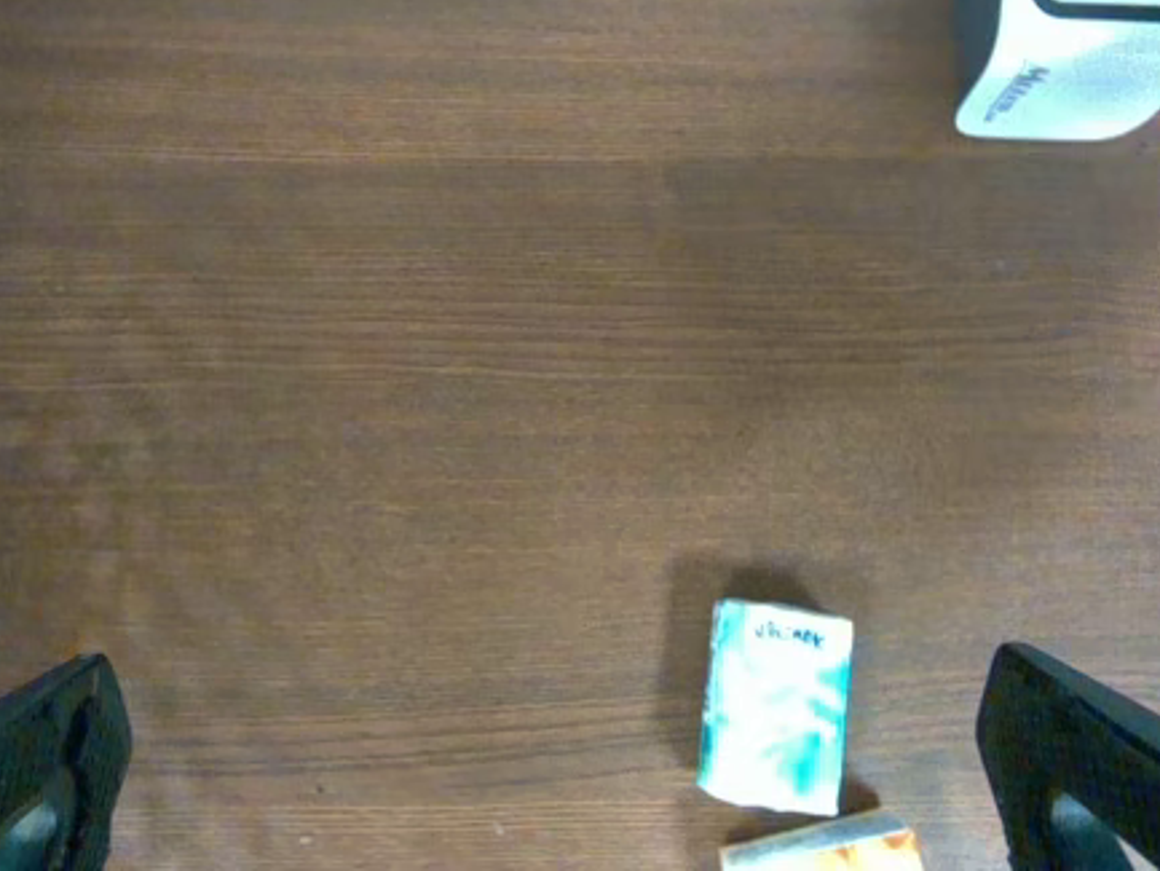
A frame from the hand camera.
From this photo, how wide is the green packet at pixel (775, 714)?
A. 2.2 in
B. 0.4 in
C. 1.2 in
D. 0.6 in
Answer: A
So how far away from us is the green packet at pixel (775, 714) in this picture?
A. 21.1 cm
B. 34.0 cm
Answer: B
